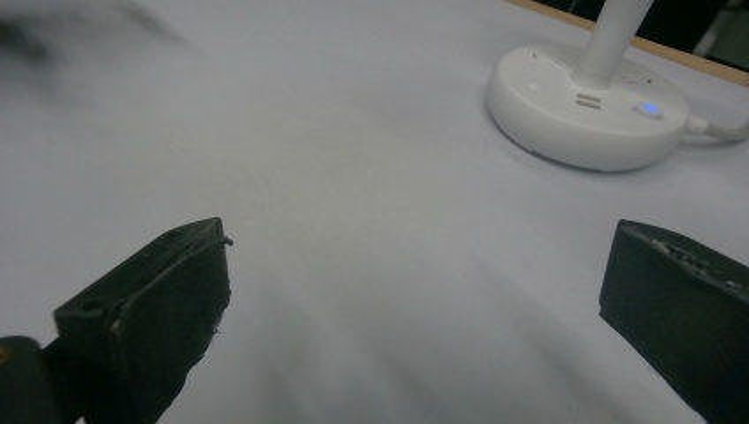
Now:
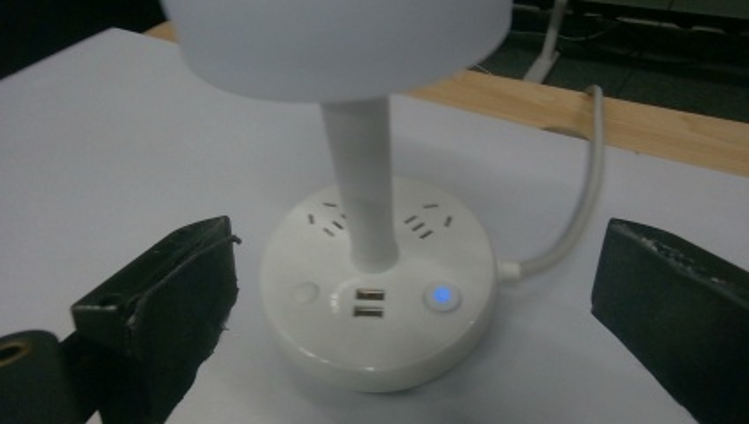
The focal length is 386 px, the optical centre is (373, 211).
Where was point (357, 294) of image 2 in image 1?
[578, 95]
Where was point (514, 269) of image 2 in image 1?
[703, 123]
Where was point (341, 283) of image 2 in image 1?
[565, 88]
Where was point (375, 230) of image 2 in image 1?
[617, 42]
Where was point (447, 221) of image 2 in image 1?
[649, 81]
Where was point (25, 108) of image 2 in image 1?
out of view
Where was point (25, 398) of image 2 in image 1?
on the gripper
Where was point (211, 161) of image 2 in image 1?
[425, 29]
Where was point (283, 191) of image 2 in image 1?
[487, 58]
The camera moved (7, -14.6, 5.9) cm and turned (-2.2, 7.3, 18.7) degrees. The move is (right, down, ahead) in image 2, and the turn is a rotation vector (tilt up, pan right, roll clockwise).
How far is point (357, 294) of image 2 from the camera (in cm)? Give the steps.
Same point in image 1: (578, 95)
Lens distortion: small
With the camera's turn undone = (578, 95) rotated by (2.2, -7.3, -18.7) degrees = (474, 35)
Disparity in y = 35 − 294 = -259 px
Pixels from centre = 35 − 211 = -176 px
Depth = (focal length × move down − pixels from centre × move ahead) / disparity = (386 × (-14.6) − (-176) × 5.9) / (-259) = (-5635.6 − (-1038.4)) / (-259) = -4597.2 / (-259) = 17.7 cm
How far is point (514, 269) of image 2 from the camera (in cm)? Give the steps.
Same point in image 1: (703, 123)
Lens distortion: small
With the camera's turn undone = (703, 123) rotated by (2.2, -7.3, -18.7) degrees = (587, 29)
Disparity in y = 29 − 269 = -240 px
Pixels from centre = 29 − 211 = -182 px
Depth = (focal length × move down − pixels from centre × move ahead) / disparity = (386 × (-14.6) − (-182) × 5.9) / (-240) = (-5635.6 − (-1073.8)) / (-240) = -4561.8 / (-240) = 19.0 cm
